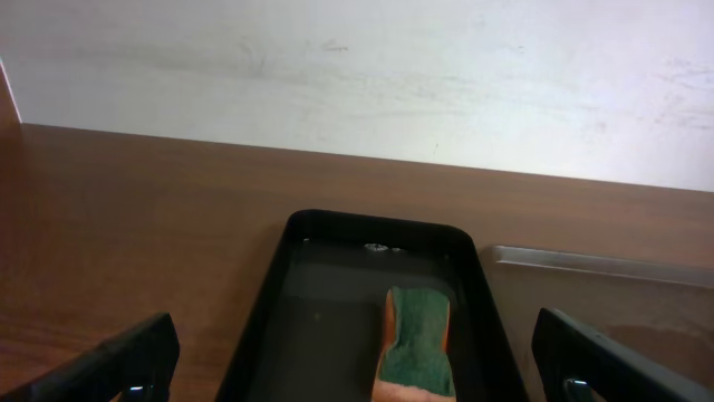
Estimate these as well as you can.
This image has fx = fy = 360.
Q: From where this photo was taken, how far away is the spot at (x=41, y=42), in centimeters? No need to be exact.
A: 56cm
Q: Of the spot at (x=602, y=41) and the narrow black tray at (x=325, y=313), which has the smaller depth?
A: The narrow black tray at (x=325, y=313)
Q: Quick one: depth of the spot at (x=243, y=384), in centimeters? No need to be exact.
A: 24cm
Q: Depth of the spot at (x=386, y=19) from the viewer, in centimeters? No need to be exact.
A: 54cm
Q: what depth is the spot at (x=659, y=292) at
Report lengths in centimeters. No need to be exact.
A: 39cm
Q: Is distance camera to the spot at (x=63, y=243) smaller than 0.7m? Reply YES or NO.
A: YES
